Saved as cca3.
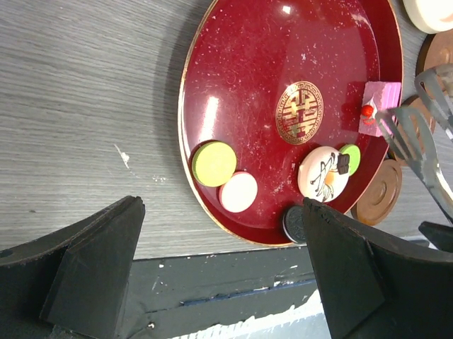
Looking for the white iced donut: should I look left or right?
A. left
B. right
B. right
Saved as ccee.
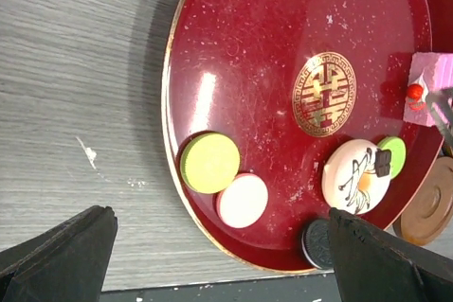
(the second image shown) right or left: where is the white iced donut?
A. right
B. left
A. right
